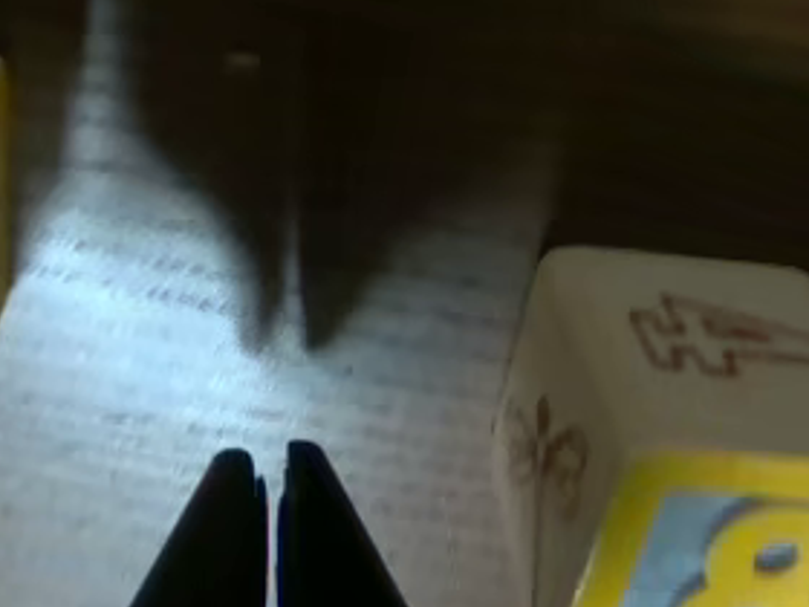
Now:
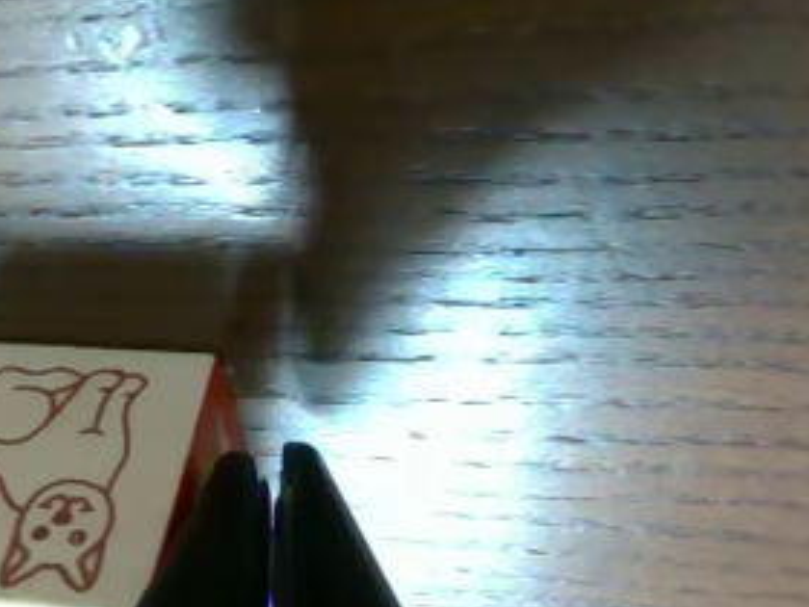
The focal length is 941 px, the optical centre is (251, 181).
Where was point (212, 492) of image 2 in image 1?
on the gripper
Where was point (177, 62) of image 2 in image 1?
out of view
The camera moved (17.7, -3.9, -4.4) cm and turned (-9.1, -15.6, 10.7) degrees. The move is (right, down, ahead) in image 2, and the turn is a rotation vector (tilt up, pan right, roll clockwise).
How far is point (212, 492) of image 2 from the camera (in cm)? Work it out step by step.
In image 1: it moves with the camera, so can't triangulate
Depth ≈ 8.3 cm
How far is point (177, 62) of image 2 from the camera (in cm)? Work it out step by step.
In image 1: out of view, so can't triangulate
Depth ≈ 7.7 cm
